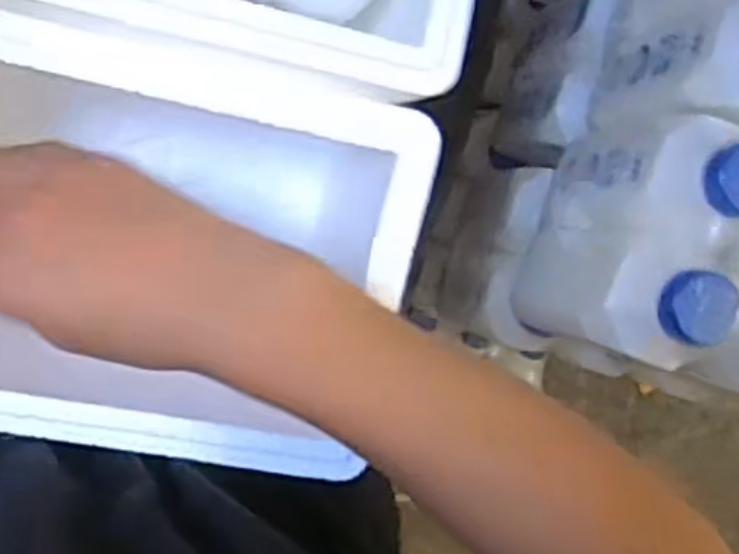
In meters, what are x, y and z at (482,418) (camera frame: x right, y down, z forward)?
(0.044, 0.055, 0.366)

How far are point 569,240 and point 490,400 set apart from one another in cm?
25.1

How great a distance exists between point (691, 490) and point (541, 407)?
1.339 meters

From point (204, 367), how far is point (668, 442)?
1370mm

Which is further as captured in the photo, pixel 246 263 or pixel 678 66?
pixel 678 66

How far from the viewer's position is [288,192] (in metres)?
0.534

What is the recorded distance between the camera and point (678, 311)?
19.21 inches

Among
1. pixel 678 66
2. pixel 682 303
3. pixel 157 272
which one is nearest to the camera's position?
pixel 157 272

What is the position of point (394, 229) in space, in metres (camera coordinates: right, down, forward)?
(0.011, -0.021, 0.412)

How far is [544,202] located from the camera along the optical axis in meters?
0.660

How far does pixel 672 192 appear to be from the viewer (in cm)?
51.4

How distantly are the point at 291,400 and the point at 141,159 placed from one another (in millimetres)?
237

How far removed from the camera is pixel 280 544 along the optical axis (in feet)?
1.114

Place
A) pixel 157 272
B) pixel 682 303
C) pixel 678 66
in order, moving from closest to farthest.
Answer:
pixel 157 272 < pixel 682 303 < pixel 678 66

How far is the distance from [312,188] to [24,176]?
0.201 meters

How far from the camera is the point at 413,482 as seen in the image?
0.367 m

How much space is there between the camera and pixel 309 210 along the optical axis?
537mm

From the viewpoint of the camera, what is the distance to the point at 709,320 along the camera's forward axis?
48.7 centimetres

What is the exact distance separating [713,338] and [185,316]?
0.289 m

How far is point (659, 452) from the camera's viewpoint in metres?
1.579

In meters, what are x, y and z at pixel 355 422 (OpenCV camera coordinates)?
(-0.006, 0.056, 0.362)

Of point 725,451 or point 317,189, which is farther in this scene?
point 725,451

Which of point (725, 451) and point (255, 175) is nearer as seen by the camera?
point (255, 175)
